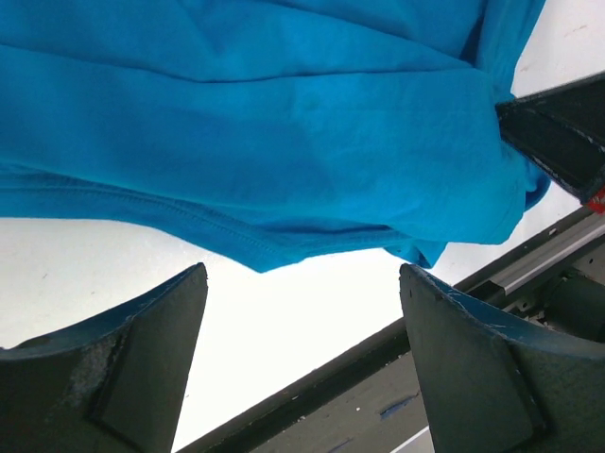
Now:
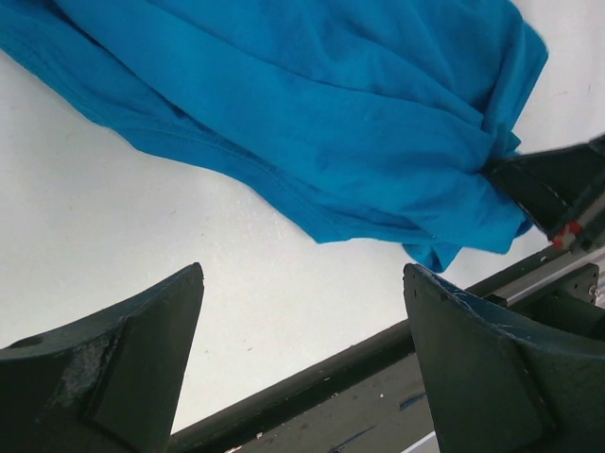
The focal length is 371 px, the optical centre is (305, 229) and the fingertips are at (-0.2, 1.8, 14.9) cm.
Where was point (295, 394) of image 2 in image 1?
[260, 417]
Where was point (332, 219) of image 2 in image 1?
[275, 242]
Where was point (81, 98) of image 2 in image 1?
out of view
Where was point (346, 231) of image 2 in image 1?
[296, 253]
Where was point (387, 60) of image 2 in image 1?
[304, 27]
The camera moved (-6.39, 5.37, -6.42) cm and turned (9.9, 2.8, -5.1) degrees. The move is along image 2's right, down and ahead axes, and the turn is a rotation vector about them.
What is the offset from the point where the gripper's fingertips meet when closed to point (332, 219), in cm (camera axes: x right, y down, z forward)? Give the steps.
In image 1: (275, 242)
Lens distortion: small
Without the rotation = (275, 242) rotated by (-9.9, -2.8, 5.1) degrees = (252, 304)
Shift in y = 304 - 219 = 85 px
Pixels from centre = 304 - 229 = 75 px
Depth = (focal length * move down - pixels from centre * move ahead) / shift = (371 * 5.37 - 75 * (-6.42)) / 85 = (1992.27 - (-481.5)) / 85 = 2473.77 / 85 = 29.1 cm
Right of the camera = (x - centre x) * depth / focal length = (332 - 305) * 29.1 / 371 = 2.1 cm
Down from the camera = (y - centre y) * depth / focal length = (219 - 229) * 29.1 / 371 = -0.8 cm
From the fingertips = (right, down, depth) - fingertips = (2.1, -0.8, 29.1) - (-0.2, 1.8, 14.9) = (2.3, -2.6, 14.2) cm
Between the fingers? no
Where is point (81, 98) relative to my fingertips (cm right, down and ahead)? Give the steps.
In image 1: out of view, so can't triangulate
Estimated depth: about 19.7 cm
Right of the camera: about -12.1 cm
Down from the camera: about -7.1 cm
From the fingertips = (right, down, depth) - fingertips = (-12.1, -7.1, 19.7) - (-0.2, 1.8, 14.9) = (-11.9, -8.9, 4.8) cm
Between the fingers? no
